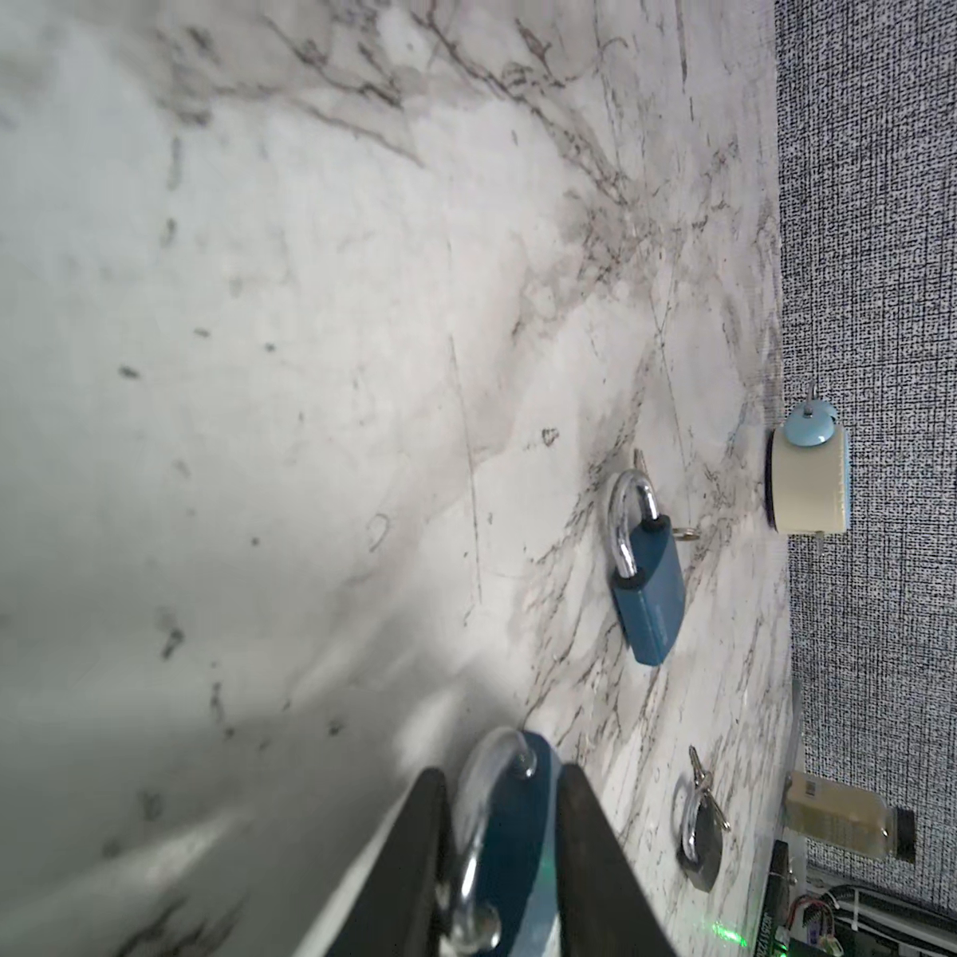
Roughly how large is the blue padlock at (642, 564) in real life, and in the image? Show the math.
True size ≈ 6.3 cm
Endpoints: (622, 472), (664, 659)
Size in pixels = √((664 - 622)² + (659 - 472)²) = 192 px
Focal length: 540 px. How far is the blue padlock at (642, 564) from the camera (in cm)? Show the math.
Depth = focal length · true size / size in pixels = 540 · 6.3 / 192 = 17.7 cm
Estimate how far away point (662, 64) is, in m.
0.214
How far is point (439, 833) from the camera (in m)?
0.076
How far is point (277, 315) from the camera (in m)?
0.079
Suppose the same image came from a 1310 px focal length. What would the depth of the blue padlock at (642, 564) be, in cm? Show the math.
Depth = focal length · true size / size in pixels = 1310 · 6.3 / 192 = 43.0 cm
